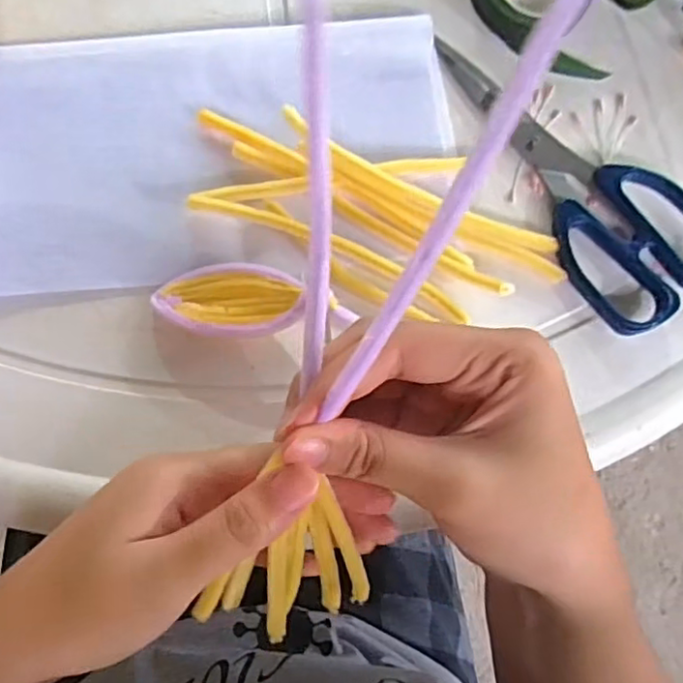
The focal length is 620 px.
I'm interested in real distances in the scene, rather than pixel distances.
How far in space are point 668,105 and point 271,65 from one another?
0.205m

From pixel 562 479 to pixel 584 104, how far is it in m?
0.230

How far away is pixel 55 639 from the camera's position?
17.0cm

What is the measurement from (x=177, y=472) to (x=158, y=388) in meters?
0.086

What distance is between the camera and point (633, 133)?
36.8 centimetres

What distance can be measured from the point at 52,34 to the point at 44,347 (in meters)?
0.151

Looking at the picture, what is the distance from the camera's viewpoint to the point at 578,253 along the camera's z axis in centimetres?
33.7

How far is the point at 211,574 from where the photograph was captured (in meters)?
0.181

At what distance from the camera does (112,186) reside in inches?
11.52

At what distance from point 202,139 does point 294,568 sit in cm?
20.4

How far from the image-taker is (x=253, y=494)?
191 mm

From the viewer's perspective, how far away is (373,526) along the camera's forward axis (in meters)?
0.232

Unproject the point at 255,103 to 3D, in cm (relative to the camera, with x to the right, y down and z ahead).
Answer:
(-4.5, -10.9, 31.7)

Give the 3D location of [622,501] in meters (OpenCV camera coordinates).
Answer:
(0.475, 0.295, 1.141)

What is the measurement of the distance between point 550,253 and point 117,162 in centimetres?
21.3

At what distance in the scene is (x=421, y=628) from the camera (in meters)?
0.444

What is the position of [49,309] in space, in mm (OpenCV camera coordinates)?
(-134, -13, 270)

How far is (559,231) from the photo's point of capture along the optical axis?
0.338m
